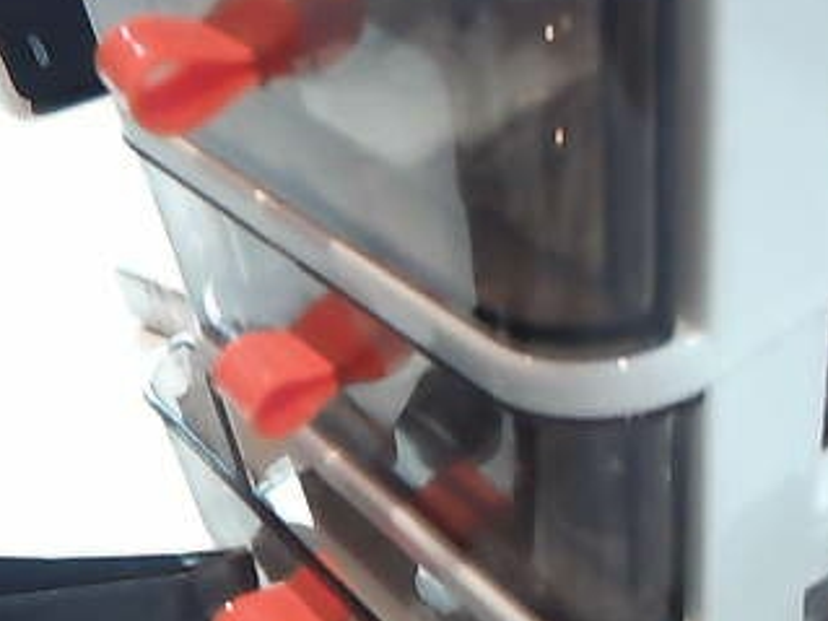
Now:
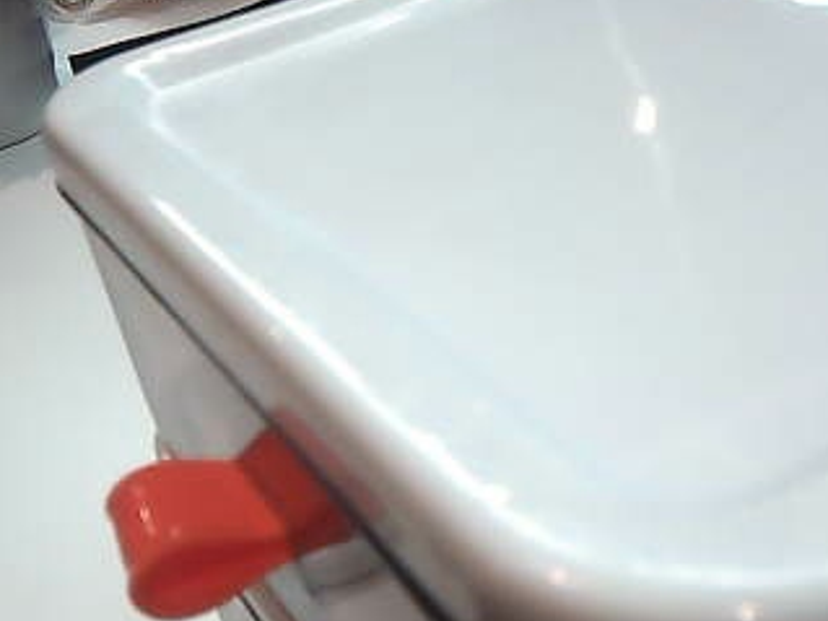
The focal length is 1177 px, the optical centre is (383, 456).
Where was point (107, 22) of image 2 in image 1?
out of view
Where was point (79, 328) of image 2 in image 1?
out of view
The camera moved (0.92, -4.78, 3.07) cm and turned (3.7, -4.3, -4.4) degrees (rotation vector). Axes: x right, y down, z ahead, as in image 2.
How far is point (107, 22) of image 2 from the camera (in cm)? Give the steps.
Same point in image 1: out of view, so can't triangulate
Depth ≈ 112.3 cm
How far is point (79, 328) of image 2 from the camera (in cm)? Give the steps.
Same point in image 1: out of view, so can't triangulate
Depth ≈ 64.3 cm
